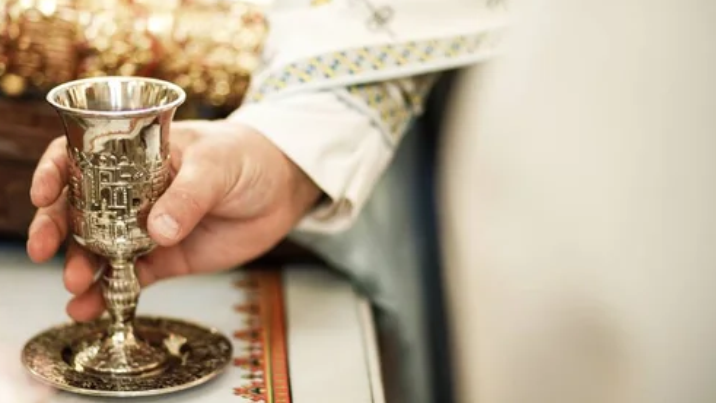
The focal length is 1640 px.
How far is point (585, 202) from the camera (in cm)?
73.0
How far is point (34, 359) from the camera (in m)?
0.77
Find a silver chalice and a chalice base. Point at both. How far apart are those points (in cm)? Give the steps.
Silver chalice: at (121, 238), depth ≈ 72.5 cm
Chalice base: at (131, 367), depth ≈ 76.1 cm
Difference across the image ≈ 6.1 cm
Depth difference = 76.1 − 72.5 = 3.6 cm
Straight-line distance = √(difference across the image² + depth difference²) = √(6.1² + 3.6²) = 7.1 cm
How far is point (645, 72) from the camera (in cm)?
69.0
